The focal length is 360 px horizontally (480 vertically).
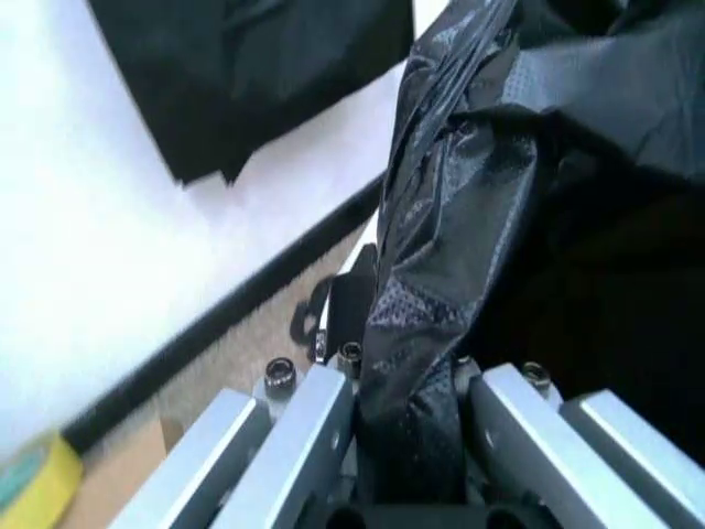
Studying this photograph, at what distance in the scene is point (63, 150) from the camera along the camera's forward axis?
1.188 ft

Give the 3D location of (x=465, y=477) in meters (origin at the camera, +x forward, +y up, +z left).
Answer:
(0.086, -0.038, -0.028)

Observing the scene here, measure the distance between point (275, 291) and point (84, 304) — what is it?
268mm

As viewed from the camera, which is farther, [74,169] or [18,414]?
[18,414]

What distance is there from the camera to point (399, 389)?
0.09 meters

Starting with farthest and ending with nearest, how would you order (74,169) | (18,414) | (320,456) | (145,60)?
(18,414)
(74,169)
(145,60)
(320,456)

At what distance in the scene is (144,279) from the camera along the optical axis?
0.47 meters

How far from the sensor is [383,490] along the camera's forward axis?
87 millimetres

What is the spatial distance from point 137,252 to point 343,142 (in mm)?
310

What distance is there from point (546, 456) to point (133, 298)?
0.53 meters

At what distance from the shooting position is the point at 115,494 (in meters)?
0.43

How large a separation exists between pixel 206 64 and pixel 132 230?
0.645 feet

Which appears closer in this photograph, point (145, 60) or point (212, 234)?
point (145, 60)

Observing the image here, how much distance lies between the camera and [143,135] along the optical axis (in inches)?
15.60

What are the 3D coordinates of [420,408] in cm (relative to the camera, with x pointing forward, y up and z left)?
(8.4, -2.5, -1.6)

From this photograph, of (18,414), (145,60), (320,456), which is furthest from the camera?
(18,414)

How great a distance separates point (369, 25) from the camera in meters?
0.41

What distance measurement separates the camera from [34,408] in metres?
0.47

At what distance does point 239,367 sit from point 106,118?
31.3cm

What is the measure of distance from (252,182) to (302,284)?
170 mm

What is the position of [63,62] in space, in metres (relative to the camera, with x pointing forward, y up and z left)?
(0.333, 0.145, 0.272)

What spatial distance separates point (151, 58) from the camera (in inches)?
12.37

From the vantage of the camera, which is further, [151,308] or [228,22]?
[151,308]
